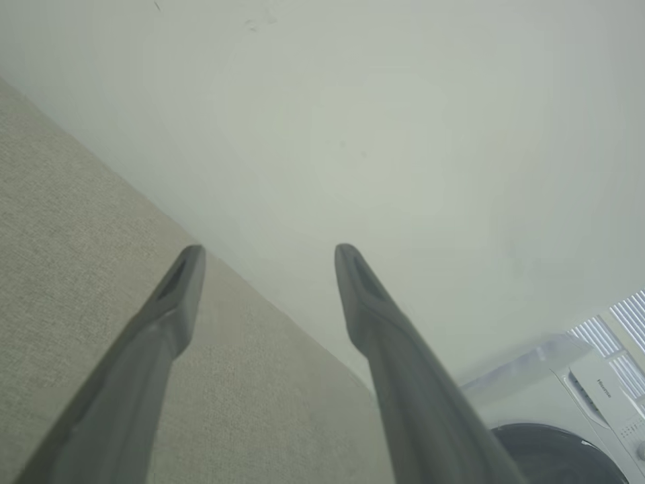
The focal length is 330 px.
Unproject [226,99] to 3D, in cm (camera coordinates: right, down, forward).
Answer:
(-16.5, -24.5, 53.7)

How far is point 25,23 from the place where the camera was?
1.319 feet

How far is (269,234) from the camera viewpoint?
70.0 centimetres

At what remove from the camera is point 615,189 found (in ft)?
2.831

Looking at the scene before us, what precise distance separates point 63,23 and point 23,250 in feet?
1.398

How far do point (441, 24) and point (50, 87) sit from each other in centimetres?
66.0

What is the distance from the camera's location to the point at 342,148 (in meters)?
0.641

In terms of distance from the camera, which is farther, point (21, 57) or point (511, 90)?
point (511, 90)

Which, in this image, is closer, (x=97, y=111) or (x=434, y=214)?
(x=97, y=111)

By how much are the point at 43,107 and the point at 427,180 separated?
732 millimetres

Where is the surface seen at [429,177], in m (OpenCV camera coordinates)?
(0.225, -0.138, 0.729)

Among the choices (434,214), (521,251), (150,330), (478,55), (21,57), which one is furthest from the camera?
(521,251)

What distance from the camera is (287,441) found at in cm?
34.5

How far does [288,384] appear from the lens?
41.8 centimetres

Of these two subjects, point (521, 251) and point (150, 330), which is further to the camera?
point (521, 251)

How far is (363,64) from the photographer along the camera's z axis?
572 millimetres

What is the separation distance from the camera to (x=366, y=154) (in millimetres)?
662

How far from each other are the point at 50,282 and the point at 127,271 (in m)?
0.076

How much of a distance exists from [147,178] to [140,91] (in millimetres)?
153

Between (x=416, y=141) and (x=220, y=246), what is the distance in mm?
458

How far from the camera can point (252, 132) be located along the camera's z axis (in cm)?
57.8

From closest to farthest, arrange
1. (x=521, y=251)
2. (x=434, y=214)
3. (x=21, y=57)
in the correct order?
(x=21, y=57)
(x=434, y=214)
(x=521, y=251)

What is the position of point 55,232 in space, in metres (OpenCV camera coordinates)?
(-0.219, -0.008, 0.240)
